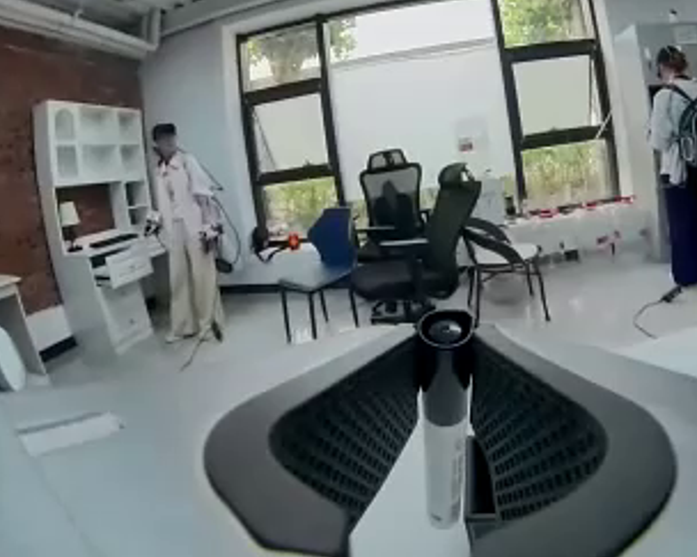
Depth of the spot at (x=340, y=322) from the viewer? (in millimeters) Estimated at 2627mm.
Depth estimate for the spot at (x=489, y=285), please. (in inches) 97.7in or so.
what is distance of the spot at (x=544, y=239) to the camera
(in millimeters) Looks like 2405mm.
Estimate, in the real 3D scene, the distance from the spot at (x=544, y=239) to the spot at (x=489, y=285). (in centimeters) Looks like 57.7cm.
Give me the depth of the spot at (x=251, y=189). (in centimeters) 354.4cm, roughly.
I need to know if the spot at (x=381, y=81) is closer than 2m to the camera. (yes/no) No.
